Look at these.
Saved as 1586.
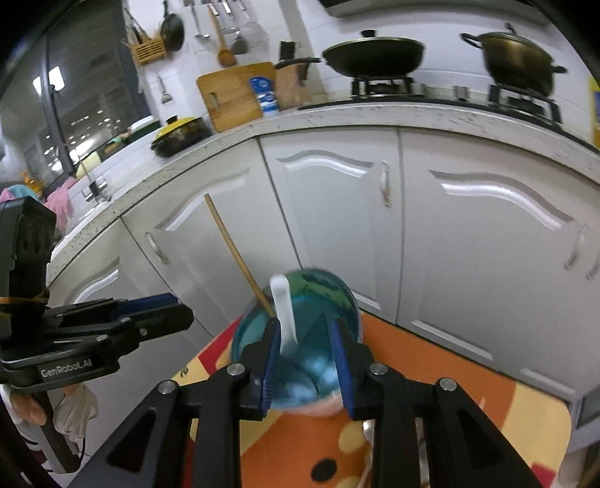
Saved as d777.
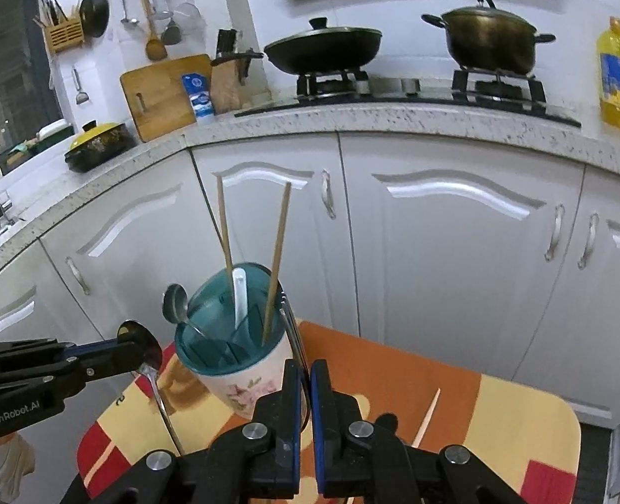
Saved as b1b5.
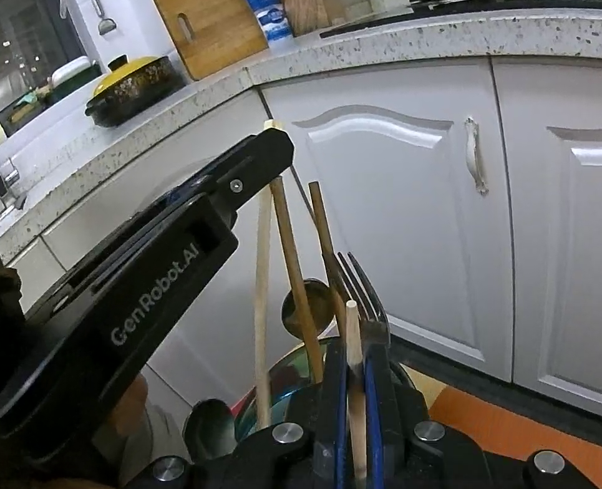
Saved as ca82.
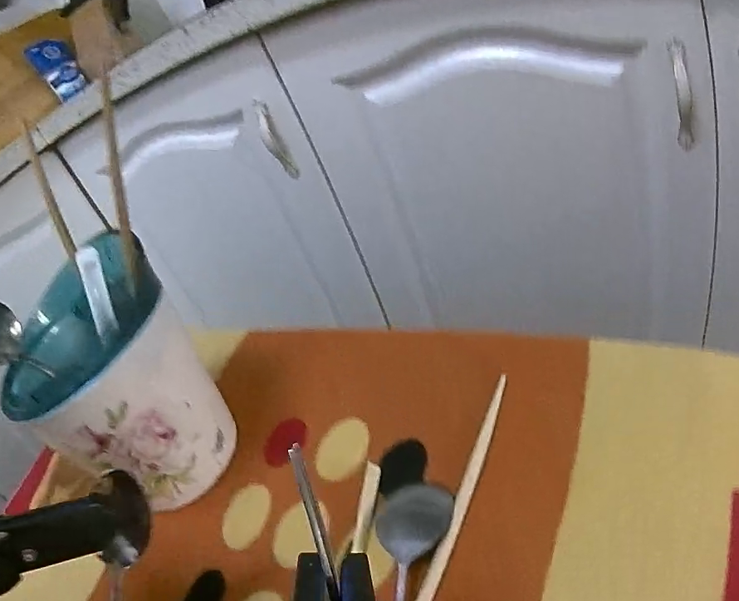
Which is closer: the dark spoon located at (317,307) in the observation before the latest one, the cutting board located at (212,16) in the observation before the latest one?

The dark spoon.

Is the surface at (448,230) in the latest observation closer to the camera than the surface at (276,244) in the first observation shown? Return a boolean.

True

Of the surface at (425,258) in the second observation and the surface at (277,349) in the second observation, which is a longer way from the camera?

The surface at (425,258) in the second observation.

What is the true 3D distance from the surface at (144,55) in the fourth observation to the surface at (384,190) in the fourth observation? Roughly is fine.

343 mm.

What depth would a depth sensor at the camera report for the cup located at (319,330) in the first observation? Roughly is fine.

222 mm.

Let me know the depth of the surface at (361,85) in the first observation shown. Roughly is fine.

585 mm.

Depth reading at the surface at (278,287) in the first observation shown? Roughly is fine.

178 mm.

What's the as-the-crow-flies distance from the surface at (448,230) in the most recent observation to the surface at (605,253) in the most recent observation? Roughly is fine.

187 mm.

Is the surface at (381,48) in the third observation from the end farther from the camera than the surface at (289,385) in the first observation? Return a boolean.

True

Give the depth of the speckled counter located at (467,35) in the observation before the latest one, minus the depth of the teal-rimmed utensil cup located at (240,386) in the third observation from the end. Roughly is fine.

71 mm.

